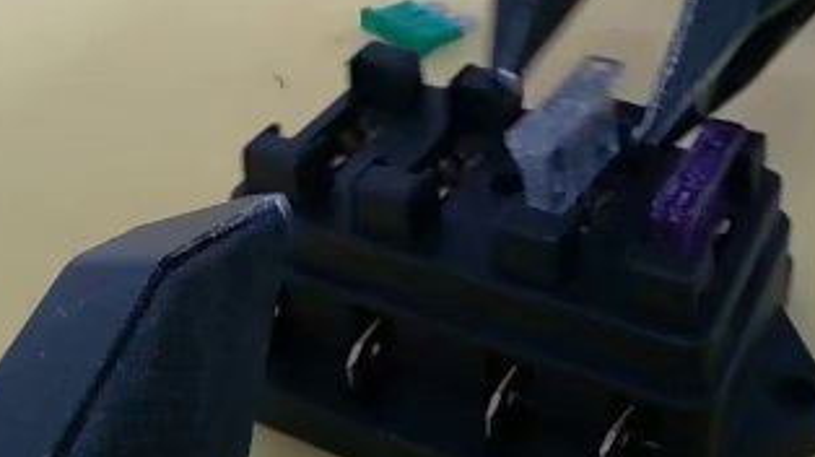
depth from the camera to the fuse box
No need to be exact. roughly 5 inches
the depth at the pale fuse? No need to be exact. roughly 5 inches
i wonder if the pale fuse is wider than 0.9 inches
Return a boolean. false
